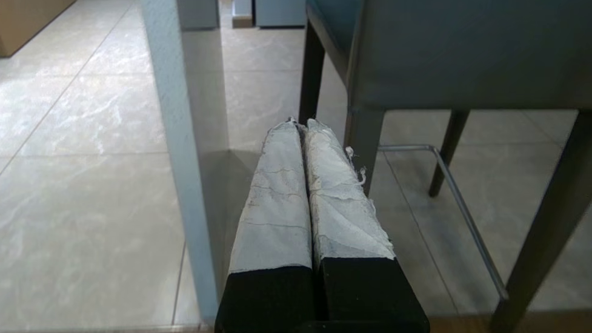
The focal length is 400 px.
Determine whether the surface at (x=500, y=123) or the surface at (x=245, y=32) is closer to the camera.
The surface at (x=500, y=123)
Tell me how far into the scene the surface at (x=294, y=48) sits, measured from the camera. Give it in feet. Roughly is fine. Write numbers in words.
Six feet
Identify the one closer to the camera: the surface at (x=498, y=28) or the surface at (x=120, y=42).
The surface at (x=498, y=28)
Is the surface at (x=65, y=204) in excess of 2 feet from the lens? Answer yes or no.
Yes
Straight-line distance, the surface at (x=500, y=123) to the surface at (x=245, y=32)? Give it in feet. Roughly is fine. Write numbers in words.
Four feet
